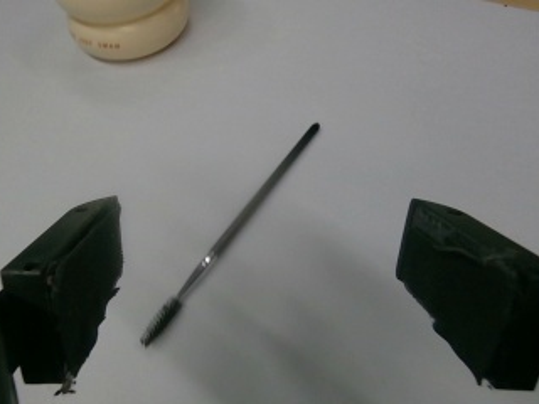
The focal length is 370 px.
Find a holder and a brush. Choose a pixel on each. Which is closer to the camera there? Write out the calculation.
Holder: pixel (123, 26), depth ~ 27.4 cm
Brush: pixel (229, 234), depth ~ 20.7 cm
Depths: 20.7 < 27.4
Closer: brush
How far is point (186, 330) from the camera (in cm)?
18.1
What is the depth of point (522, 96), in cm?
24.5
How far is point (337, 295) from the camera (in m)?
0.18
